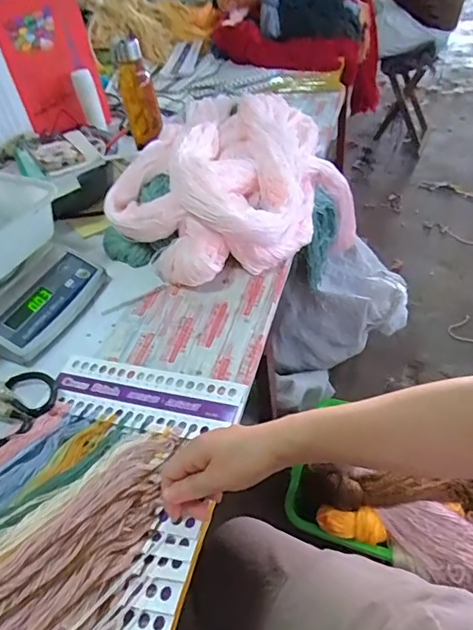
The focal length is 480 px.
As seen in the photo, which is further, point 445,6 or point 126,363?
point 445,6

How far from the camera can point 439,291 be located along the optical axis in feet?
4.93

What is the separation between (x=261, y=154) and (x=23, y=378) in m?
0.47

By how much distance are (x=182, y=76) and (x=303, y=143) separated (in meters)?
0.62

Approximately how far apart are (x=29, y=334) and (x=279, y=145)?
46.4 centimetres

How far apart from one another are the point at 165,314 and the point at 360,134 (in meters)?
1.94

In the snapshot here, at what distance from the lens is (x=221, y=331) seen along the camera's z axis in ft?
2.08

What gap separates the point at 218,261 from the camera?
67.5 centimetres

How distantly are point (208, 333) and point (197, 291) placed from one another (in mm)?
88

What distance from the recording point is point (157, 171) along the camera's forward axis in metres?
0.77

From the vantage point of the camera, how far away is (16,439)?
20.60 inches

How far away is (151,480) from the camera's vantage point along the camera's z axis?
0.49 meters

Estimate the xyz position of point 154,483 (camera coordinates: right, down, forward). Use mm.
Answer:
(-83, 171, 485)

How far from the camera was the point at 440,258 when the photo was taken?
62.12 inches

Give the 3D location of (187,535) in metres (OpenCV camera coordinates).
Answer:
(-0.046, 0.205, 0.443)

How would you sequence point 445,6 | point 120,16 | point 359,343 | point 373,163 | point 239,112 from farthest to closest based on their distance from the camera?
point 373,163, point 445,6, point 120,16, point 359,343, point 239,112

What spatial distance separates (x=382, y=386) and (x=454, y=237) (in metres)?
0.71

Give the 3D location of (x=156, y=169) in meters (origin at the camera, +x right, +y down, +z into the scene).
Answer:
(-0.129, -0.234, 0.771)

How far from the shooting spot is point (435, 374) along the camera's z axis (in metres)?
1.32

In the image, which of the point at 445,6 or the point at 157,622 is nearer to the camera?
the point at 157,622

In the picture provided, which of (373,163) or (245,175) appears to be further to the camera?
(373,163)

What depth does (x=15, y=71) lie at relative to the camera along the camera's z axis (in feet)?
3.10

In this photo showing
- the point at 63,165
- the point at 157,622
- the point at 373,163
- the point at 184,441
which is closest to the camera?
the point at 157,622
